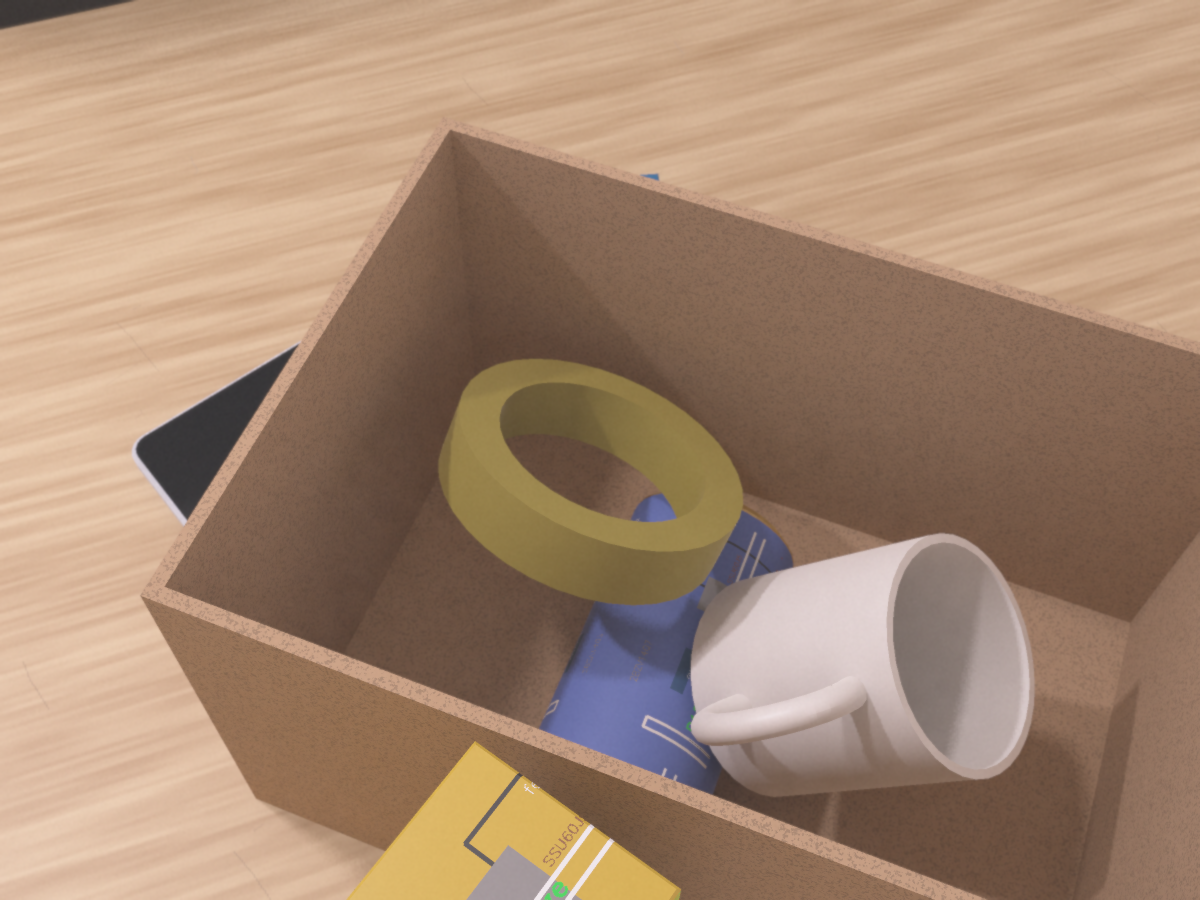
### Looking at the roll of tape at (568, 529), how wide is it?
Just about 3.9 inches.

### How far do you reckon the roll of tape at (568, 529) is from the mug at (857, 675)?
Best guess: 3.9 inches.

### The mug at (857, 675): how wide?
3.0 inches or so.

